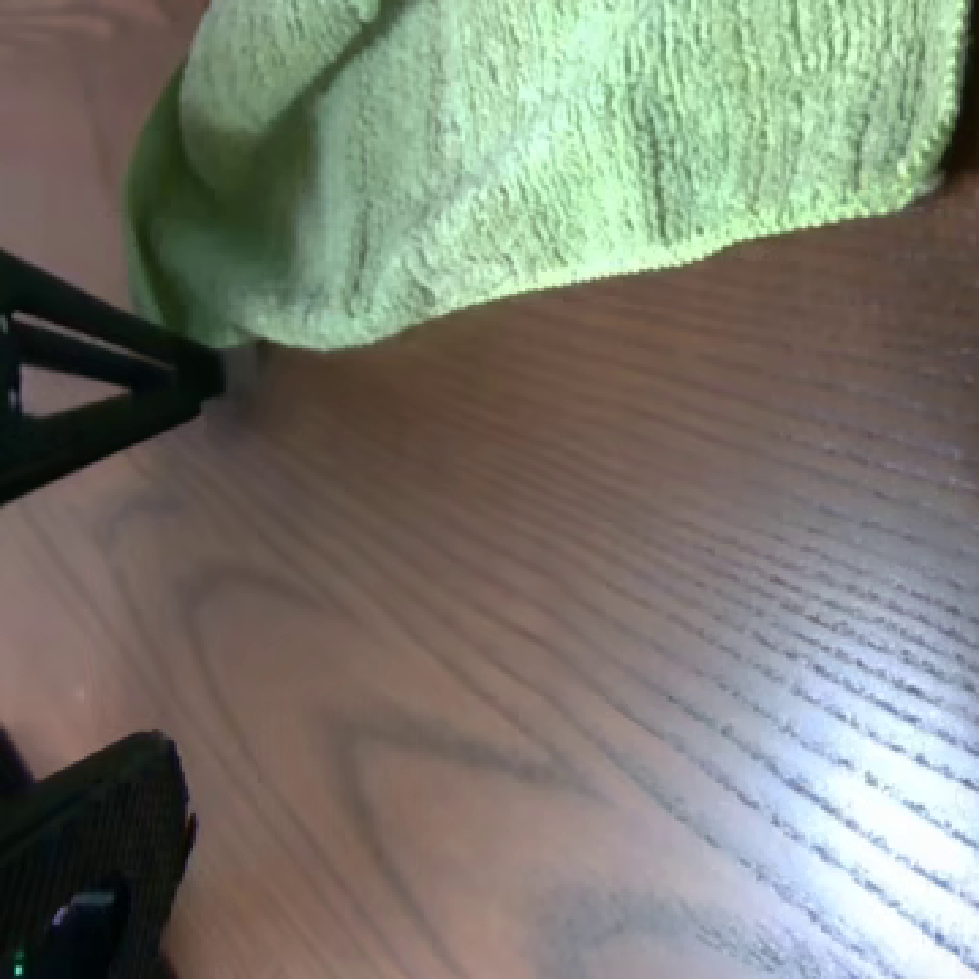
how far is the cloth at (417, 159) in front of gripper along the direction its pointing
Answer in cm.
Approximately 17.3 cm
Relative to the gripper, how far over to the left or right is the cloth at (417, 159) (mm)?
49 mm to the left
